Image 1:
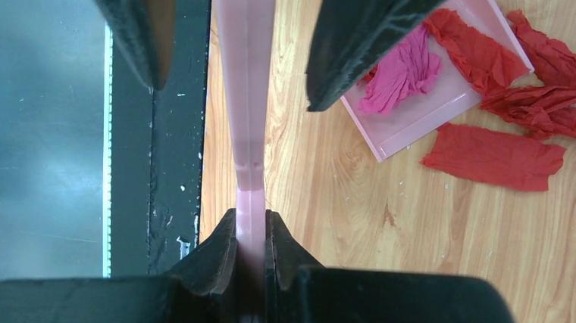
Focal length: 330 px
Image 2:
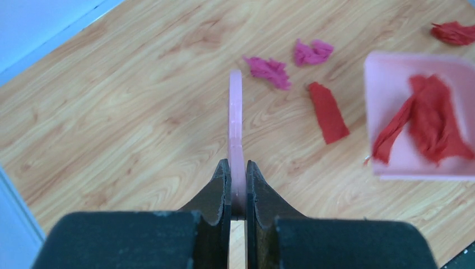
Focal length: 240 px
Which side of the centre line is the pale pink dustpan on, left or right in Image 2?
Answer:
right
